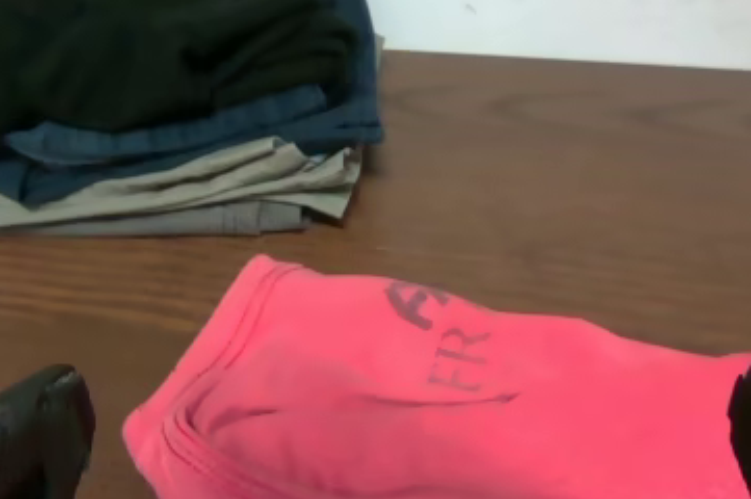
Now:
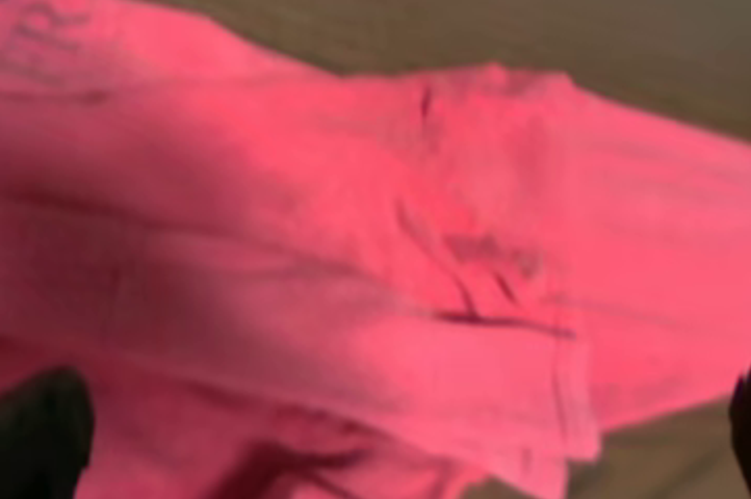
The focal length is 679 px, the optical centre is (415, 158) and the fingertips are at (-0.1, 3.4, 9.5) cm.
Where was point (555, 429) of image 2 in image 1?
out of view
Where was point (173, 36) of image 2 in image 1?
[558, 338]
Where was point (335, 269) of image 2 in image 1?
out of view
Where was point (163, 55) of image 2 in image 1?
[553, 355]
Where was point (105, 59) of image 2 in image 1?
[507, 365]
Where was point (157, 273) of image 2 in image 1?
out of view
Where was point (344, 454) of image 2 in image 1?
out of view
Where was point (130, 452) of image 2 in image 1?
out of view
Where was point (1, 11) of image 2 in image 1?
[429, 338]
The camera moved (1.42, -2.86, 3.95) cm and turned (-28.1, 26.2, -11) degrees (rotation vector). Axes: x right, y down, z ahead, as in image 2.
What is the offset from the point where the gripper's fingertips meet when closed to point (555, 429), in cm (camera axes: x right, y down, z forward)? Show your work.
Match in image 1: out of view, so can't triangulate
Estimated depth ≈ 26.9 cm
Right of the camera = (x - centre x) * depth / focal length = (555 - 415) * 26.9 / 679 = 5.5 cm
Down from the camera = (y - centre y) * depth / focal length = (429 - 158) * 26.9 / 679 = 10.7 cm
From the fingertips = (right, down, depth) - fingertips = (5.5, 10.7, 26.9) - (-0.1, 3.4, 9.5) = (5.6, 7.3, 17.4) cm
Would the fingertips close on that exact spot? no
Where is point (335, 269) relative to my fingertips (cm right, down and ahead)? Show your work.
Match in image 1: out of view, so can't triangulate
Estimated depth ≈ 26.2 cm
Right of the camera = (x - centre x) * depth / focal length = (335 - 415) * 26.2 / 679 = -3.1 cm
Down from the camera = (y - centre y) * depth / focal length = (269 - 158) * 26.2 / 679 = 4.3 cm
From the fingertips = (right, down, depth) - fingertips = (-3.1, 4.3, 26.2) - (-0.1, 3.4, 9.5) = (-3.0, 0.9, 16.7) cm
Would the fingertips close on that exact spot? no
